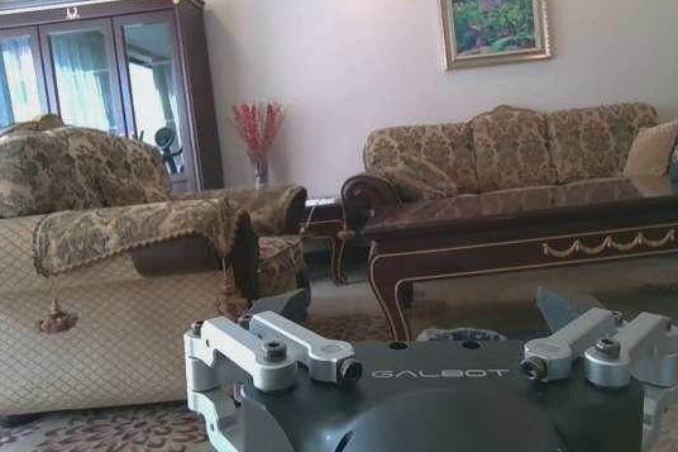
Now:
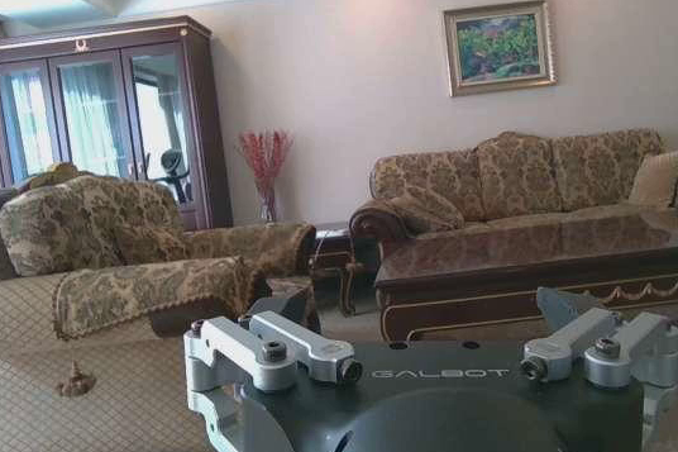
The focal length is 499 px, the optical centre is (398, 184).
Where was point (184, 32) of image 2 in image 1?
[176, 0]
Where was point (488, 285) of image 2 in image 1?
[478, 234]
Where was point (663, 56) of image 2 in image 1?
[659, 30]
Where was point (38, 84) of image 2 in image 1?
[29, 52]
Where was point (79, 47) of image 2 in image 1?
[69, 15]
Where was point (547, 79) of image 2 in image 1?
[542, 52]
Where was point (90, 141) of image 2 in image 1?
[82, 110]
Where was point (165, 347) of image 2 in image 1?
[148, 290]
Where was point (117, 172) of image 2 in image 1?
hidden
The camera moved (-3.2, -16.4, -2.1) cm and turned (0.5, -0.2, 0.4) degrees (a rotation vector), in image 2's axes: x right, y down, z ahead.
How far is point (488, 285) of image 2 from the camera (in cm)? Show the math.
Same point in image 1: (478, 234)
Lens distortion: small
With the camera's turn undone = (478, 234) rotated by (-0.5, 0.2, -0.4) degrees = (480, 238)
Parallax in y = 238 - 285 = -47 px
Pixels from centre = 238 - 184 = 54 px
Depth = (focal length * move down - pixels from centre * move ahead) / parallax = (499 * (-16.4) - 54 * (-2.1)) / (-47) = (-8183.6 - (-113.4)) / (-47) = -8070.2 / (-47) = 171.7 cm
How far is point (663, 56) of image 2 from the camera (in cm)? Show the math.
Same point in image 1: (659, 30)
Lens distortion: small
With the camera's turn undone = (659, 30) rotated by (-0.5, 0.2, -0.4) degrees = (659, 33)
Parallax in y = 33 - 56 = -23 px
Pixels from centre = 33 - 184 = -151 px
Depth = (focal length * move down - pixels from centre * move ahead) / parallax = (499 * (-16.4) - (-151) * (-2.1)) / (-23) = (-8183.6 - 317.1) / (-23) = -8500.7 / (-23) = 369.6 cm
